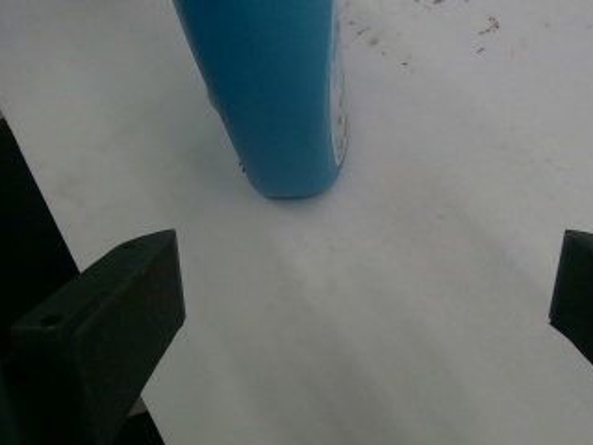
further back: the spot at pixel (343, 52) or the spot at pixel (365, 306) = spot at pixel (343, 52)
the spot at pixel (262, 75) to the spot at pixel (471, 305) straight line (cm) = 12
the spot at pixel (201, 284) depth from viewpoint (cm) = 18
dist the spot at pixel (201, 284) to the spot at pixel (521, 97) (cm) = 18
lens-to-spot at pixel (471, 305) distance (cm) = 16
